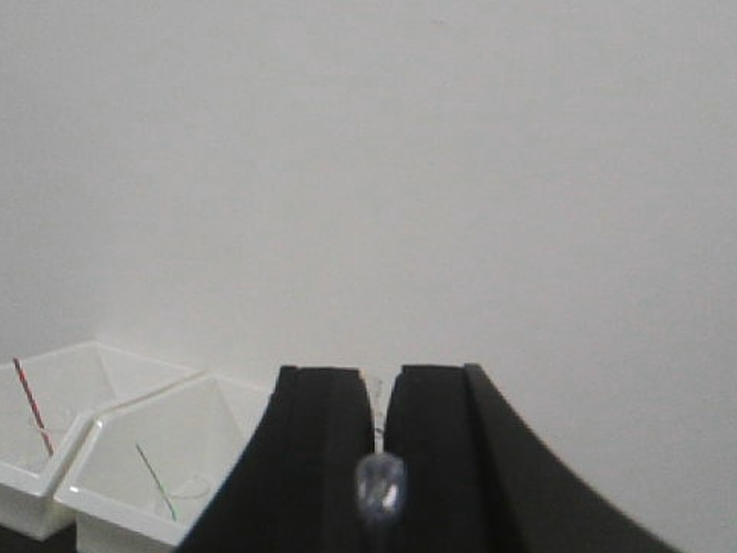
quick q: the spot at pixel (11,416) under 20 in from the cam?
No

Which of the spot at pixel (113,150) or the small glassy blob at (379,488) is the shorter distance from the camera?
The small glassy blob at (379,488)

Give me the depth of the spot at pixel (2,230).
38.8 in

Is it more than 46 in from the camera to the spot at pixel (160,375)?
No

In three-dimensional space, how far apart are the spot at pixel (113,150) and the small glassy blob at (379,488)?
35.4 in

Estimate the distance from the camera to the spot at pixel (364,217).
32.1 in

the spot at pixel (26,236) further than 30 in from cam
Yes

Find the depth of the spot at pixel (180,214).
35.1 in

